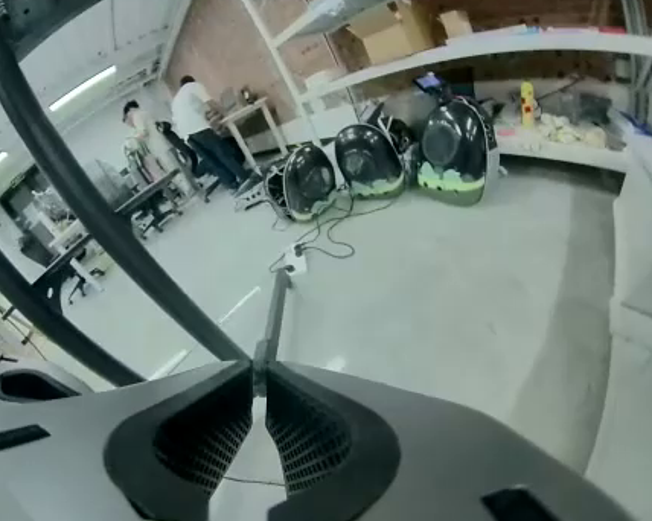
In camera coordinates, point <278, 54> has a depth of 121 cm.
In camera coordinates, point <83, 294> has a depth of 186 cm.
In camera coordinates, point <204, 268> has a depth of 132 cm.
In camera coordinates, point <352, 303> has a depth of 80 cm.
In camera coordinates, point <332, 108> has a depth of 206 cm.
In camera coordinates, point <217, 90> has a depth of 284 cm.
